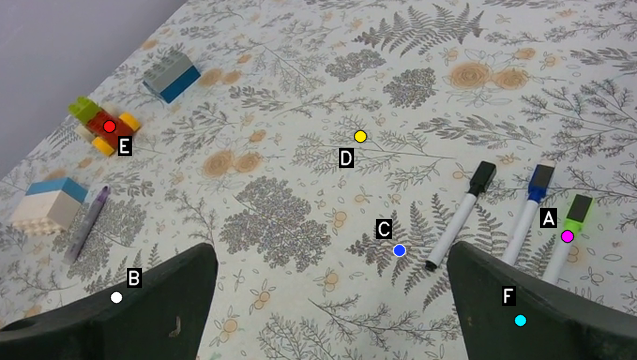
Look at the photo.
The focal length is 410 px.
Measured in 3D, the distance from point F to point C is 24 cm.
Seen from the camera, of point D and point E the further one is point E.
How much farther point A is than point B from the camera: 18 cm.
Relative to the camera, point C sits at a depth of 32 cm.
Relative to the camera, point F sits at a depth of 9 cm.
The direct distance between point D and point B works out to 34 cm.
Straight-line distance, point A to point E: 54 cm.
